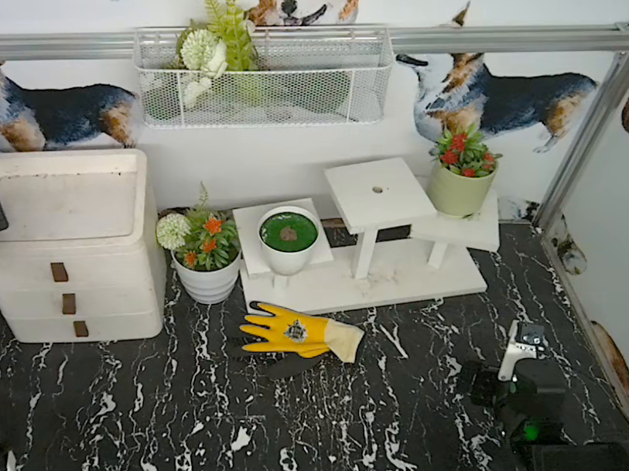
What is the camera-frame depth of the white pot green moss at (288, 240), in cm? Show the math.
Edge pixels: (288, 204), (288, 275)
Real size ≈ 11.6 cm
Size in the image = 275 − 204 = 71 px
Focal length ≈ 580 px
Depth = focal length × real size ÷ size in the image = 580 × 11.6 ÷ 71 = 94.8 cm
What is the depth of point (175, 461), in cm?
91.3
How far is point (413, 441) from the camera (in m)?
0.938
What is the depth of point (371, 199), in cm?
97.2
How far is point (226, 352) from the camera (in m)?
1.042
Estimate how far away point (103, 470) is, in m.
0.908
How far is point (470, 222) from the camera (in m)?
1.025
